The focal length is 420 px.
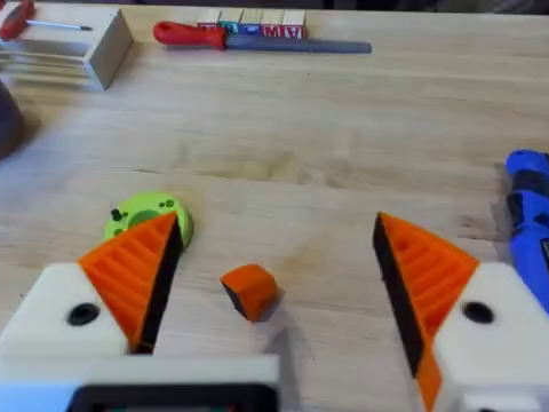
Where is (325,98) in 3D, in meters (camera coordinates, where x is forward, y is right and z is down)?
(0.536, 0.065, -0.138)

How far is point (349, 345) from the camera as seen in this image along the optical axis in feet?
1.256

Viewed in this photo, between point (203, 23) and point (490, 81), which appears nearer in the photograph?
point (490, 81)

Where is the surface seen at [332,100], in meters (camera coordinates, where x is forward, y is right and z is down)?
(0.534, 0.074, -0.136)

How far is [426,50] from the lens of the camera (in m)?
0.566

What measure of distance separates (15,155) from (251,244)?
336mm

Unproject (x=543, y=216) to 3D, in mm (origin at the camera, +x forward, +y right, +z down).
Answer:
(390, 250, 10)

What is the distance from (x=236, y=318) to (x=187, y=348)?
0.172 ft

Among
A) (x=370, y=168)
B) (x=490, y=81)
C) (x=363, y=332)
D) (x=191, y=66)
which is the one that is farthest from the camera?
(x=191, y=66)

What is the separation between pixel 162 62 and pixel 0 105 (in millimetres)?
215

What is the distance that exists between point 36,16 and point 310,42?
0.392 meters

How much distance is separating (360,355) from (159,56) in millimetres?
484

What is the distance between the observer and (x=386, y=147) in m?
0.491

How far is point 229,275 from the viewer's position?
33.5 centimetres

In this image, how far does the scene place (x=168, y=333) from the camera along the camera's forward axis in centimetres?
40.0

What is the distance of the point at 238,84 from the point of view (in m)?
0.562

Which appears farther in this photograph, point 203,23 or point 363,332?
point 203,23

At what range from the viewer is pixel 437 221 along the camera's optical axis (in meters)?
0.438

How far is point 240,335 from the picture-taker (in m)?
0.394

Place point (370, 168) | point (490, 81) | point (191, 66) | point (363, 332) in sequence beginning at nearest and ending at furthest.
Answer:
point (363, 332), point (370, 168), point (490, 81), point (191, 66)

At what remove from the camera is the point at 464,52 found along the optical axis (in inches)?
21.99

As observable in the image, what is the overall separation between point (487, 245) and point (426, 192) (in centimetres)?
8.1

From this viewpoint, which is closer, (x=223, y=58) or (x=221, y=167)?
(x=221, y=167)
